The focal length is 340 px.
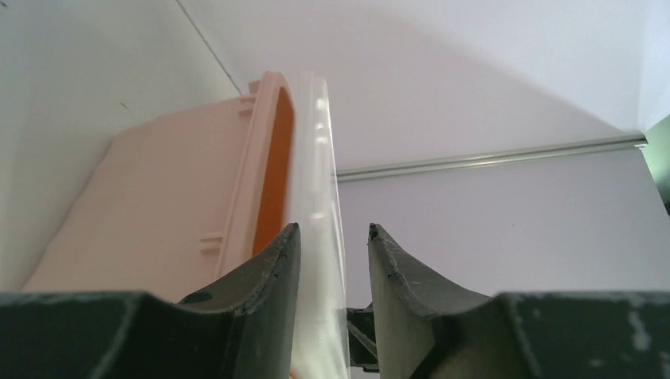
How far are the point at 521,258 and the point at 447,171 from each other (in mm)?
294

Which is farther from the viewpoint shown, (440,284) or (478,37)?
(478,37)

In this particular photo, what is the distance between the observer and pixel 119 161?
0.247 m

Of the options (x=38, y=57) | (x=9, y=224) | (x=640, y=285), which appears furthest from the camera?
(x=640, y=285)

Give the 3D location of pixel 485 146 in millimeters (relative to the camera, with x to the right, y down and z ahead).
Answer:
(401, -113, 905)

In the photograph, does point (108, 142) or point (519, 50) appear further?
point (519, 50)

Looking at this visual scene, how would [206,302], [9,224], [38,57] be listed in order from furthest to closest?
[38,57] > [9,224] > [206,302]

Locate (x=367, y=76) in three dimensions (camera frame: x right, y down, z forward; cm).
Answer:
(5.7, -19.7, 59.3)

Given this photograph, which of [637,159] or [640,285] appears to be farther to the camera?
[637,159]

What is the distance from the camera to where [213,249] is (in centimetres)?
17.2

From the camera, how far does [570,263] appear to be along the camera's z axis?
84.4 centimetres

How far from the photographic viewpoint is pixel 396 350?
0.075 m

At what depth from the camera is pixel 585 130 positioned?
0.856 metres

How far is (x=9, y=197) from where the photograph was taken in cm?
19.4

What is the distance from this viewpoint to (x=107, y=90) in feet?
0.911

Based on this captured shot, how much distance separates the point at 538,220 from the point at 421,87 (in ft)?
1.727

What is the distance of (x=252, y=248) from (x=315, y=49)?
0.430 m

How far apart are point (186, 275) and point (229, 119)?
0.116 meters

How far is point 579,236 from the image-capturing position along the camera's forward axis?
2.830 feet

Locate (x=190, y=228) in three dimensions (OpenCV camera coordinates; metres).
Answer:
(-0.079, 0.021, 0.185)

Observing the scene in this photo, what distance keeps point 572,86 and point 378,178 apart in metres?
0.501

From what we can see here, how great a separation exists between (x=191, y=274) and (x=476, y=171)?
92.1 centimetres

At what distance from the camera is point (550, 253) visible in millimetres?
859
